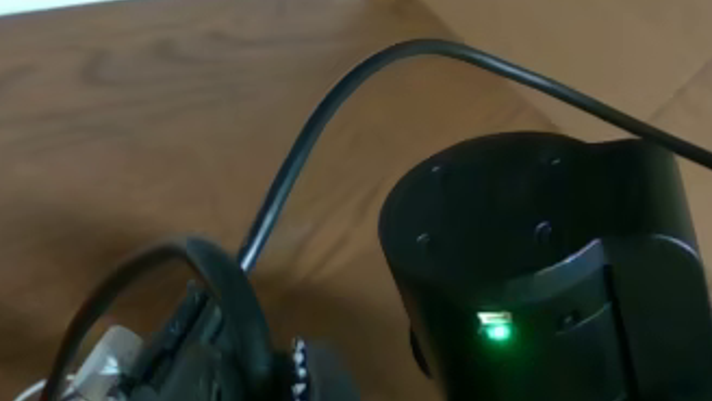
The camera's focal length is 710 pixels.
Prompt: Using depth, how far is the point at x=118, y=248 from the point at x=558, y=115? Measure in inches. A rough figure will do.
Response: Best guess: 25 inches.

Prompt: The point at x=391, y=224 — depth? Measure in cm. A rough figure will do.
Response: Roughly 17 centimetres.

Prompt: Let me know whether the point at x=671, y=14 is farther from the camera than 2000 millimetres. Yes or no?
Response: no

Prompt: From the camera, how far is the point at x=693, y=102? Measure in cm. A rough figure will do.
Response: About 85 centimetres from the camera.

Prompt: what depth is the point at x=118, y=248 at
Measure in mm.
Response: Around 501 millimetres.

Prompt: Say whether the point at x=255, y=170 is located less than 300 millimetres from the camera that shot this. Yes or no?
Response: no

